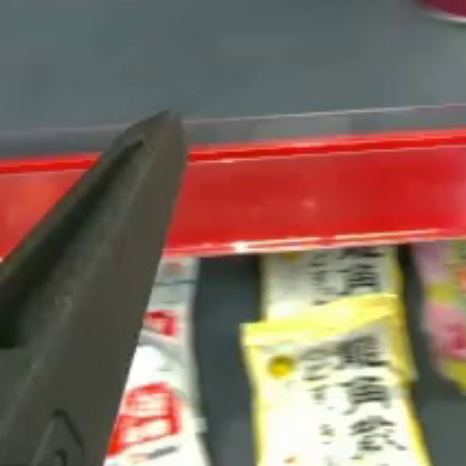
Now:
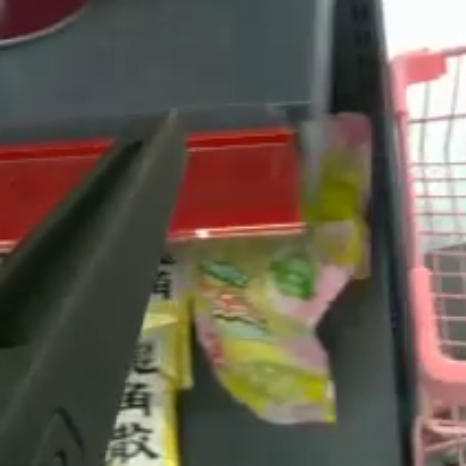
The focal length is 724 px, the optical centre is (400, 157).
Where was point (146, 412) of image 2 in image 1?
[385, 405]
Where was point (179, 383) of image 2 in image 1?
[406, 376]
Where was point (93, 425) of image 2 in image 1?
on the gripper
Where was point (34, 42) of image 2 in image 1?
out of view
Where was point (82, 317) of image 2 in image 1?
on the gripper
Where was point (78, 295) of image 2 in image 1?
on the gripper
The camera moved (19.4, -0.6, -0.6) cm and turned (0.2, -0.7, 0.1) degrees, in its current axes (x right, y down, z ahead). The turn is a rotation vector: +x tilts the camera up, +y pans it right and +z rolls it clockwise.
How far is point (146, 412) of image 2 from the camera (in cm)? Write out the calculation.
Match in image 1: (385, 405)
Lens distortion: small
With the camera's turn undone = (385, 405) rotated by (-0.2, 0.7, -0.1) degrees = (394, 408)
Shift in x = 394 - 146 = 248 px
Pixels from centre = 394 - 400 = -6 px
Depth = (focal length · move right - pixels from centre · move ahead) / shift = (724 · 19.4 - (-6) · (-0.6)) / 248 = (14045.6 - 3.6) / 248 = 14042 / 248 = 56.6 cm
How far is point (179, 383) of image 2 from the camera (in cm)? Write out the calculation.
Match in image 1: (406, 376)
Lens distortion: small
With the camera's turn undone = (406, 376) rotated by (-0.2, 0.7, -0.1) degrees = (415, 379)
Shift in x = 415 - 179 = 236 px
Pixels from centre = 415 - 400 = 15 px
Depth = (focal length · move right - pixels from centre · move ahead) / shift = (724 · 19.4 - 15 · (-0.6)) / 236 = (14045.6 - (-9)) / 236 = 14054.6 / 236 = 59.6 cm
